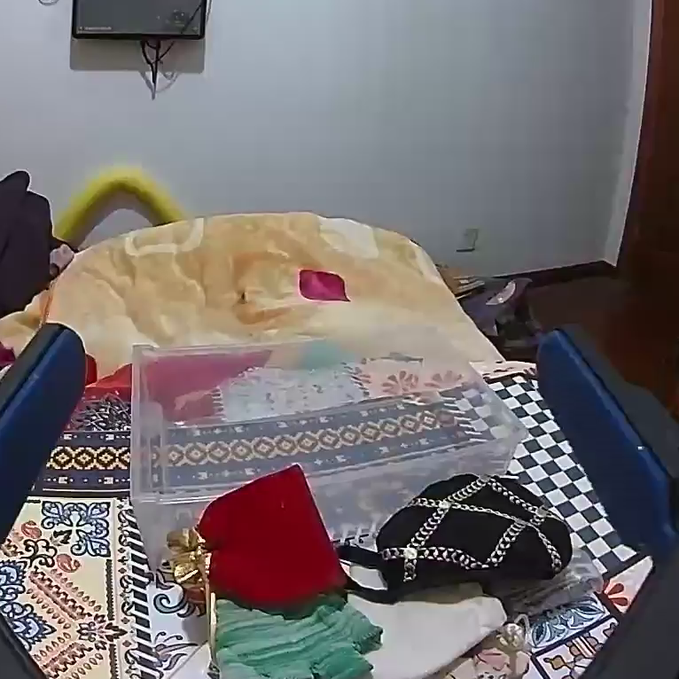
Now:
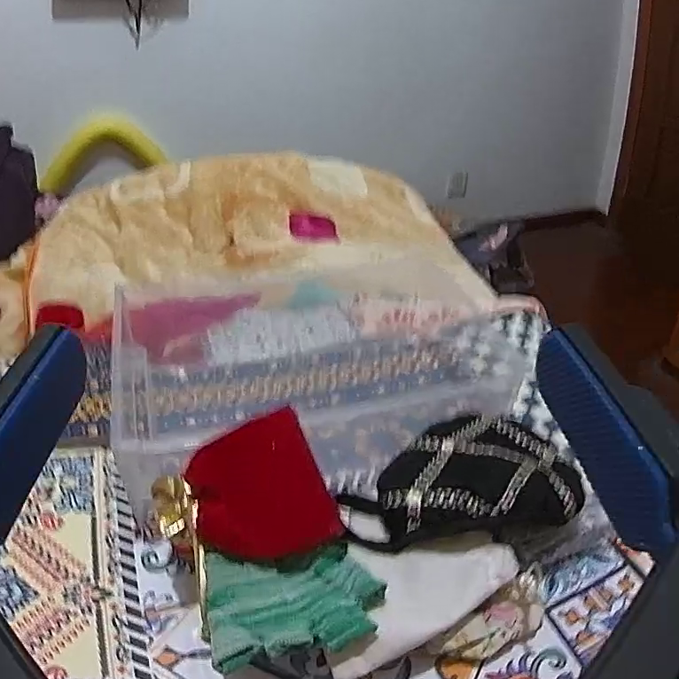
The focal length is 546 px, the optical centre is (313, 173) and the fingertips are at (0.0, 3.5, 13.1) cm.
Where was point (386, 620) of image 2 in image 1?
[381, 662]
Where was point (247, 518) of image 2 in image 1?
[256, 566]
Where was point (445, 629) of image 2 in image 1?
[436, 671]
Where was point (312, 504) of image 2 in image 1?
[316, 555]
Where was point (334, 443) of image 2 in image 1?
[339, 501]
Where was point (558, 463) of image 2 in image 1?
[549, 519]
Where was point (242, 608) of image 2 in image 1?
[249, 648]
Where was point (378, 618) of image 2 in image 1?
[373, 660]
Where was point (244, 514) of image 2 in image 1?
[252, 563]
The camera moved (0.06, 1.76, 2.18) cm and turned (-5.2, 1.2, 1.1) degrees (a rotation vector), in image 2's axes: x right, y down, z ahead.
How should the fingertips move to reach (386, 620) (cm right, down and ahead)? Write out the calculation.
Same point in image 1: (381, 662)
Lens distortion: too large to triangulate
Depth by eye ≈ 17.9 cm
Right of the camera ≈ 3.3 cm
Down from the camera ≈ 19.7 cm
From the fingertips = (right, down, depth) − fingertips = (3.3, 19.7, 17.9) − (0.0, 3.5, 13.1) = (3.3, 16.2, 4.8) cm
Between the fingers? no
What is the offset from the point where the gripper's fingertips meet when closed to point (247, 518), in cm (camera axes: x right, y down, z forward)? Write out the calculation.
Same point in image 1: (256, 566)
Lens distortion: too large to triangulate
Depth by eye ≈ 20.8 cm
Right of the camera ≈ -2.9 cm
Down from the camera ≈ 15.4 cm
From the fingertips = (right, down, depth) − fingertips = (-2.9, 15.4, 20.8) − (0.0, 3.5, 13.1) = (-2.9, 11.9, 7.7) cm
Between the fingers? no
